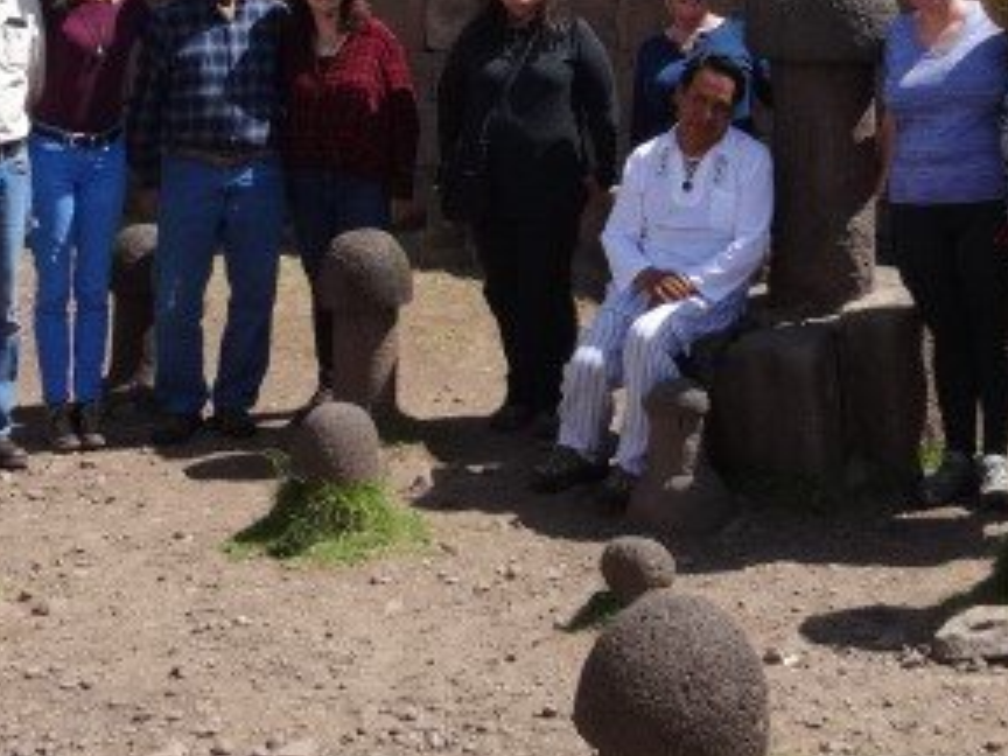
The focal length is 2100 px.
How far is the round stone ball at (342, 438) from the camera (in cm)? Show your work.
Endpoints: (289, 444), (381, 444)
Actual size ≈ 30.3 cm
Size in pixels = 381 − 289 = 92 px
Distance from the camera = focal length × actual size / size in pixels = 2100 × 30.3 / 92 = 691.6 cm
